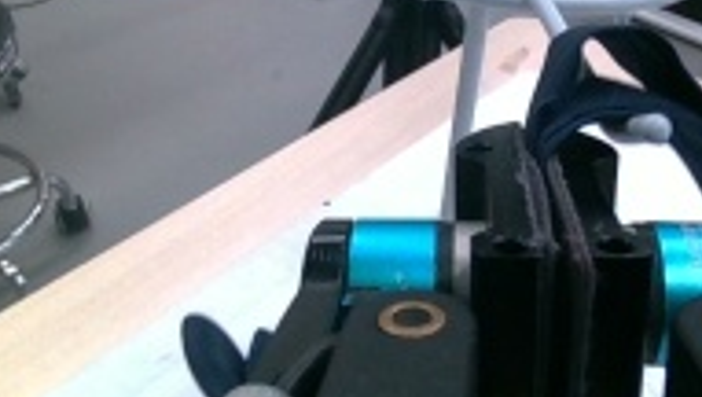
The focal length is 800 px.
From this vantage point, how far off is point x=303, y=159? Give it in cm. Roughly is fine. 47cm.
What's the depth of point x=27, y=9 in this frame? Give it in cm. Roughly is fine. 200cm.
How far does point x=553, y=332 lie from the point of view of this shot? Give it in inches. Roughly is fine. 3in.
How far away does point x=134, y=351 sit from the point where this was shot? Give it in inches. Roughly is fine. 13in.
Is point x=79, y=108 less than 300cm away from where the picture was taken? Yep.
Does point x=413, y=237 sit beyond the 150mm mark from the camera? Nope.
